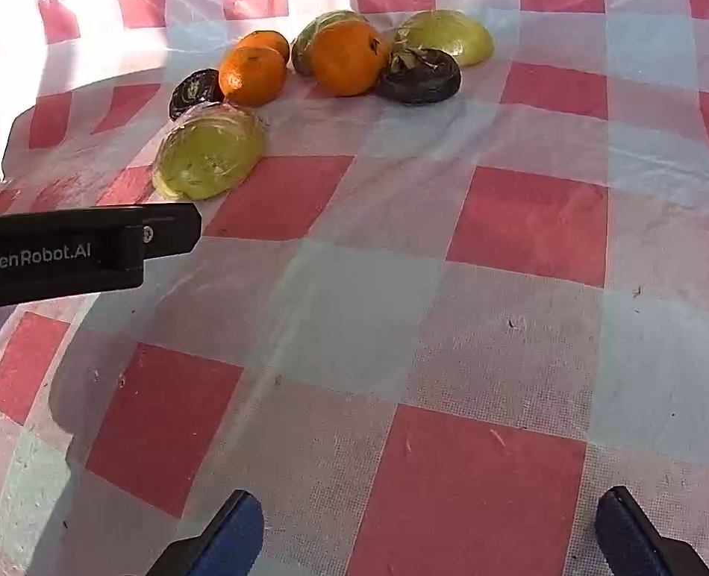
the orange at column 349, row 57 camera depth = 22.2 cm.
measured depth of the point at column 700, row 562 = 5.8 cm.
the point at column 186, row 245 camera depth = 16.6 cm.
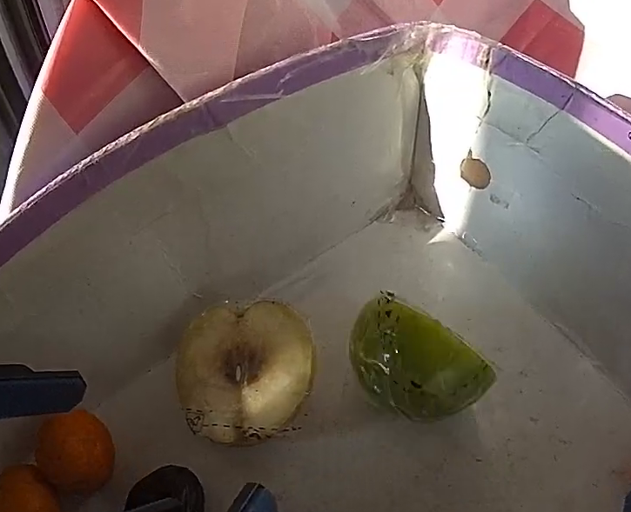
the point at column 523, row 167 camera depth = 22.3 cm.
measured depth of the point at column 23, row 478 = 20.3 cm.
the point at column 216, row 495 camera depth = 21.8 cm.
